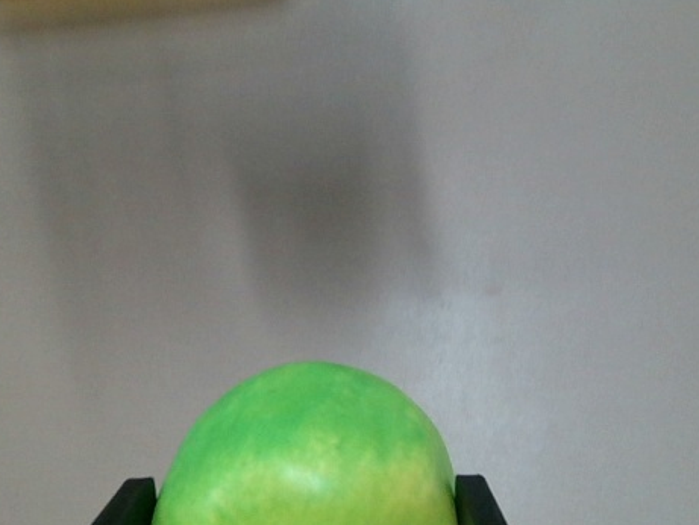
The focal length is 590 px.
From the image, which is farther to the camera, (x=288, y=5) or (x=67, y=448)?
(x=67, y=448)

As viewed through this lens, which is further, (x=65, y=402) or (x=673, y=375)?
(x=65, y=402)

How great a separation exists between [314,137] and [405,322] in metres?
0.134

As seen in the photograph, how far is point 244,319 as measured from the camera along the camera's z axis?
15.44 inches

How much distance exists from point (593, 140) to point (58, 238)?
36.0 cm

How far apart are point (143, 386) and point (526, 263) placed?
0.270 m

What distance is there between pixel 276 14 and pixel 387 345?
226 millimetres

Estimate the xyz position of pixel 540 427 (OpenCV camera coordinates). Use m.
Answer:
(0.124, 0.107, 0.377)

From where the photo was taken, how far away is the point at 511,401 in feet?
1.241

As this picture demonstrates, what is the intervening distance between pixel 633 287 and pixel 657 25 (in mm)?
161

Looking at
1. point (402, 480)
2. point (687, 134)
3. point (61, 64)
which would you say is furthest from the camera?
point (61, 64)

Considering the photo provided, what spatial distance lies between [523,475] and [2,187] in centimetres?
40.4

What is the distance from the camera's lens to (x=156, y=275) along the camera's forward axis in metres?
0.397

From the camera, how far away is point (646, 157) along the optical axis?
0.365 metres

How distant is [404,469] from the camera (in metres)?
0.125

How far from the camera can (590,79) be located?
1.203ft

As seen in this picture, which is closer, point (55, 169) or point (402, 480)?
point (402, 480)

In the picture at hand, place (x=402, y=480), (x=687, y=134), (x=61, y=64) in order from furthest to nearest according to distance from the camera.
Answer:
(x=61, y=64) → (x=687, y=134) → (x=402, y=480)

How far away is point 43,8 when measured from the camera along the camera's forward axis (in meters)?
0.397

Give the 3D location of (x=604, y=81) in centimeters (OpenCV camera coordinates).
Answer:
(15.8, -11.2, 36.6)

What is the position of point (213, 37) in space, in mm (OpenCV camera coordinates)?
(-90, -148, 387)

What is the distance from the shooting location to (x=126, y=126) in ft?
1.296

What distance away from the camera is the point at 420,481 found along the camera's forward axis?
126 mm
